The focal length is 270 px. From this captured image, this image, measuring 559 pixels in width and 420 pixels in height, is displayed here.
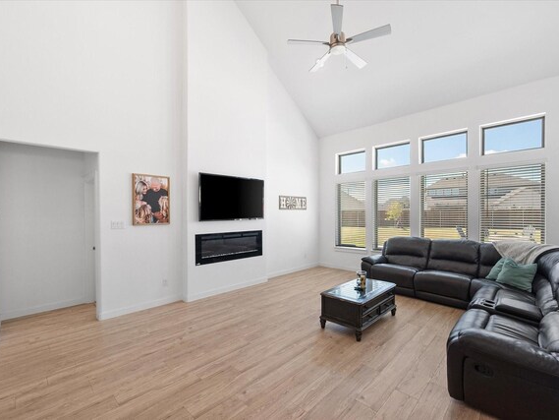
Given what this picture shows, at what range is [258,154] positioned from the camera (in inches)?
228

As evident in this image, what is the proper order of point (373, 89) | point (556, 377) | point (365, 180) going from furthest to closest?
point (365, 180), point (373, 89), point (556, 377)

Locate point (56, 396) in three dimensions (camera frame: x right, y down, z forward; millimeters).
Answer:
(-1842, 1551, 2330)

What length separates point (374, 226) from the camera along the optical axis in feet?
21.5

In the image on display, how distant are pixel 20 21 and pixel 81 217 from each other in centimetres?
269

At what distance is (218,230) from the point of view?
511 centimetres

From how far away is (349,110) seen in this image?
6404 mm

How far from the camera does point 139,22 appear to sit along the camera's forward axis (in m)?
4.36

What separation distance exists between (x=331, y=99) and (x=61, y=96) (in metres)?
5.03

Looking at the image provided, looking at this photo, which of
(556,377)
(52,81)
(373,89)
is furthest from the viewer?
(373,89)

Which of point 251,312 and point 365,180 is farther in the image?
point 365,180

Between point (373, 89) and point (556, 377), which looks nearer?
point (556, 377)

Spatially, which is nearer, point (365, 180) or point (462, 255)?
point (462, 255)

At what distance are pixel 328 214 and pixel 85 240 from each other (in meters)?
5.35

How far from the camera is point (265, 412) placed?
80.7 inches

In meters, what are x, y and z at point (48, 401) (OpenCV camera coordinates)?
(-1.86, 1.55, 2.27)

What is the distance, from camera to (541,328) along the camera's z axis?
7.66ft

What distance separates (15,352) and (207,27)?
5.45 meters

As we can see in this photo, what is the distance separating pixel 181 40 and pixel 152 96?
1.22m

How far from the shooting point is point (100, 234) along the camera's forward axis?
13.2 feet

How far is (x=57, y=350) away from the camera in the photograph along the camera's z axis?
3.11 meters

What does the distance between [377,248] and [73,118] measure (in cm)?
629

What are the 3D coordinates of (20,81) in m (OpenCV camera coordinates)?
(-3.15, -1.57, 3.44)
